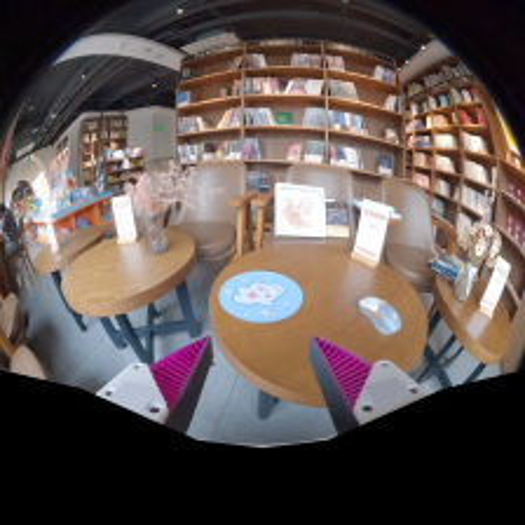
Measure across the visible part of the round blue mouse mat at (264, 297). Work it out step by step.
Actual span ≈ 20.1 cm
Endpoints: (219, 297), (301, 297)
Apparent span = 301 - 219 = 82 px
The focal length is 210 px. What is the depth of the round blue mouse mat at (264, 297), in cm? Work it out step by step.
Depth = focal length * actual span / apparent span = 210 * 20.1 / 82 = 51.5 cm
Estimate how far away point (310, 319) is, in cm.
42.9
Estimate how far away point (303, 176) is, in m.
1.21
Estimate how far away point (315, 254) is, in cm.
71.0
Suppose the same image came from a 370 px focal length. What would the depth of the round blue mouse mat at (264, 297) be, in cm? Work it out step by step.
Depth = focal length * actual span / apparent span = 370 * 20.1 / 82 = 90.7 cm
